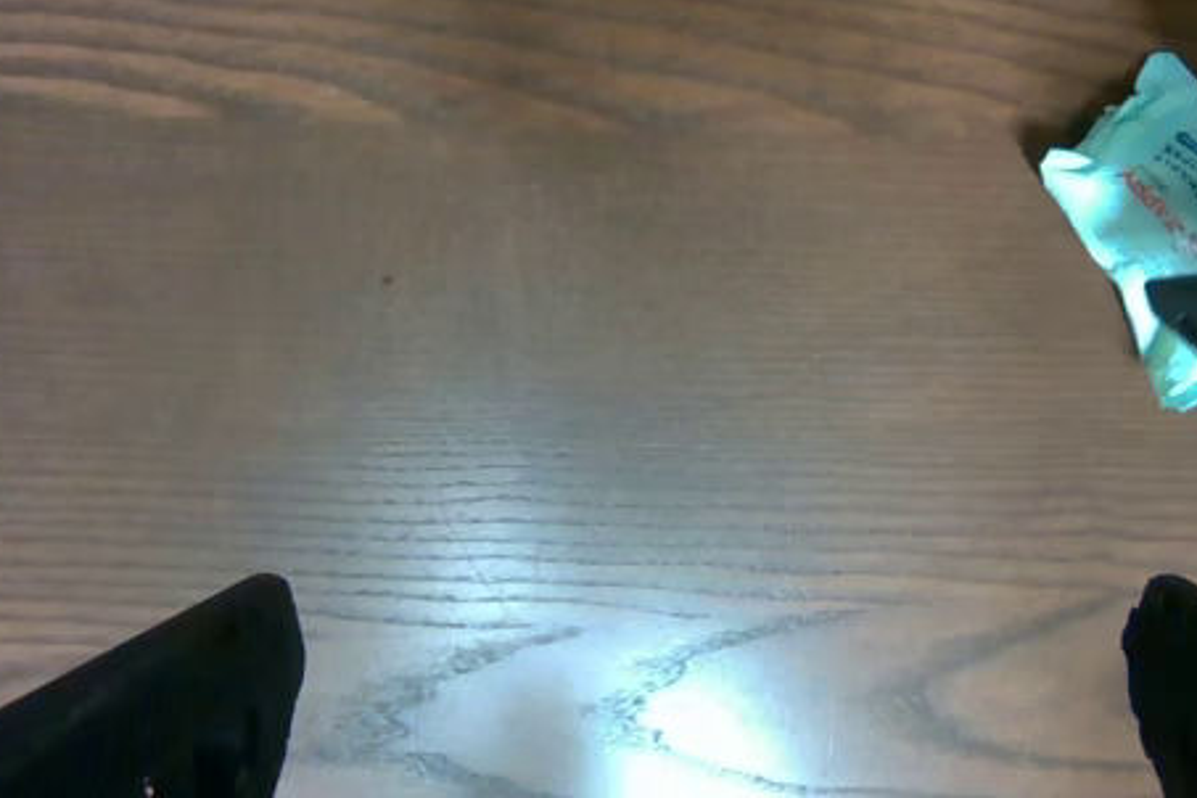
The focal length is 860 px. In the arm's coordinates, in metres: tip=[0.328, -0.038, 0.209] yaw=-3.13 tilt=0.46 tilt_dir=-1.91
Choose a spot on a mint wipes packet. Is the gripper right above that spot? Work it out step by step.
Mint wipes packet: at (1150, 188)
Going straight down, the gripper lands at: (600, 400)
Error right in the picture ≈ 0.192 m
Error up in the picture ≈ 0.078 m
Picture right, in the arm's axes = (cos(yaw), sin(yaw)) = (cos(-3.13), sin(-3.13)) = (-1.000, -0.012)
Picture up, in the arm's axes = (-sin(yaw), cos(yaw)) = (0.012, -1.000)
Move = error right × picture right + error up × picture up = 0.192 × (-1.000, -0.012) + 0.078 × (0.012, -1.000) = (-0.191, -0.080) m
Goal = tip + move = (0.328, -0.038) + (-0.191, -0.080) = (0.137, -0.118) m
Distance to move = √((-0.191)² + (-0.080)²) = 0.207 m
Lined up (within 0.02 m)? 0.207 ≥ 0.02, so no
